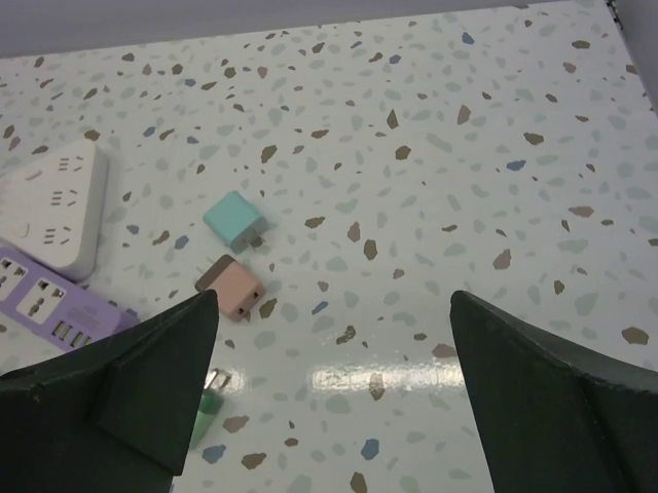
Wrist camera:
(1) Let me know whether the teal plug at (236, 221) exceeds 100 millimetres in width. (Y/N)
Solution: N
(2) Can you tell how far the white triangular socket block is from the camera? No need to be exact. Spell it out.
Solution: three hundred eighty-five millimetres
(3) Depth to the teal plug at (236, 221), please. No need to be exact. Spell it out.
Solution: three hundred sixty-four millimetres
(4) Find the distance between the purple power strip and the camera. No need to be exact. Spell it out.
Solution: three hundred thirty-five millimetres
